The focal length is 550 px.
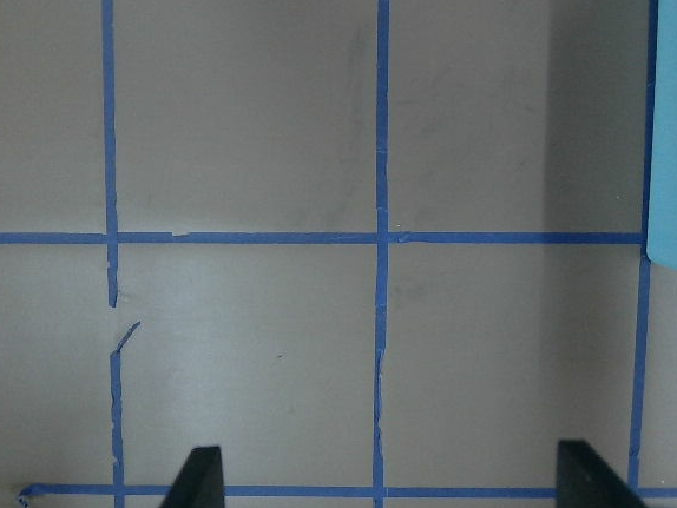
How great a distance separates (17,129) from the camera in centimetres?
49.8

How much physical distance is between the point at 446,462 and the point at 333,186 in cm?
28.0

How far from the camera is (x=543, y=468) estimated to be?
511 millimetres

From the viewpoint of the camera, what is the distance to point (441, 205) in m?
0.493

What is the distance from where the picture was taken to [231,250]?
502mm

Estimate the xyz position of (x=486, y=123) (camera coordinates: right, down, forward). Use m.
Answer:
(0.133, -0.117, 0.486)

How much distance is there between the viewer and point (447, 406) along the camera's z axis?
0.509 meters

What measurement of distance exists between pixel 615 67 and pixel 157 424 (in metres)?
0.531

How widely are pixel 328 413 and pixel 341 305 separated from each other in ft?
0.337

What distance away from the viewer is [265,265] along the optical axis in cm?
50.2

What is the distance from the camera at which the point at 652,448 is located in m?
0.506

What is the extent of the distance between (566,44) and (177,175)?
1.204 ft

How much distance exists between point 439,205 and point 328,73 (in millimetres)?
154

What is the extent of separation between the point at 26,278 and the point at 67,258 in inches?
1.72

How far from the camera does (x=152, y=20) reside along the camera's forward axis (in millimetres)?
486

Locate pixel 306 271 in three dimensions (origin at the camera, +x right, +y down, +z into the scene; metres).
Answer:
(-0.030, 0.016, 0.502)

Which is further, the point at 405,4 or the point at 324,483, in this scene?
the point at 324,483

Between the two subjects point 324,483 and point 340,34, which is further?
point 324,483

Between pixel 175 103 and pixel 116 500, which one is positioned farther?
pixel 116 500

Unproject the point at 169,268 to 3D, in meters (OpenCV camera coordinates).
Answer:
(-0.156, 0.013, 0.505)

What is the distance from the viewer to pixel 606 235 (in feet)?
1.610
